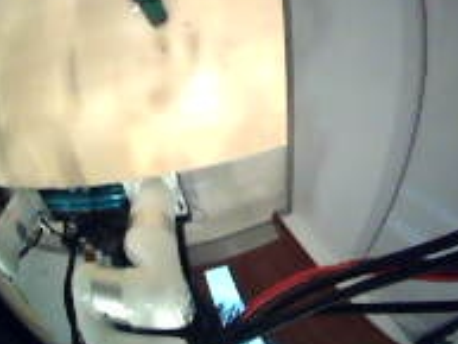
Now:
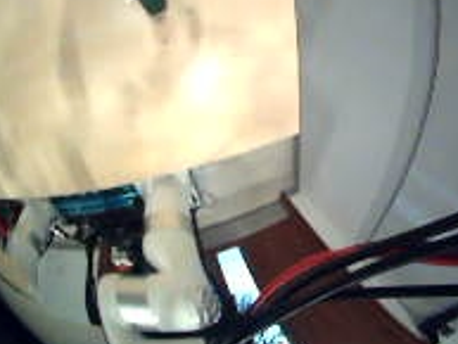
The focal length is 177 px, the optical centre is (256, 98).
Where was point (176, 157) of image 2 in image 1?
[166, 159]
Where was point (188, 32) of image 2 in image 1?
[187, 44]
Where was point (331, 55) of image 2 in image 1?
[325, 75]
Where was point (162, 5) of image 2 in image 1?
[164, 18]
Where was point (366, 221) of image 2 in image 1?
[359, 242]
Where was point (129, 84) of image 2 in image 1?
[128, 88]
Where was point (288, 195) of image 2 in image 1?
[280, 215]
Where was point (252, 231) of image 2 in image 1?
[243, 250]
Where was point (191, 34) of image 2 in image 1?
[189, 47]
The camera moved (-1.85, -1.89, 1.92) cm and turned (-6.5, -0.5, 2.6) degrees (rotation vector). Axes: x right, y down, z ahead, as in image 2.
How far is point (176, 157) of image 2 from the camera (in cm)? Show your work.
In image 1: (166, 159)
Lens distortion: too large to triangulate
Depth ≈ 33.5 cm
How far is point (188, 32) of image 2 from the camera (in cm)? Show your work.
In image 1: (187, 44)
Lens distortion: too large to triangulate
Depth ≈ 28.1 cm
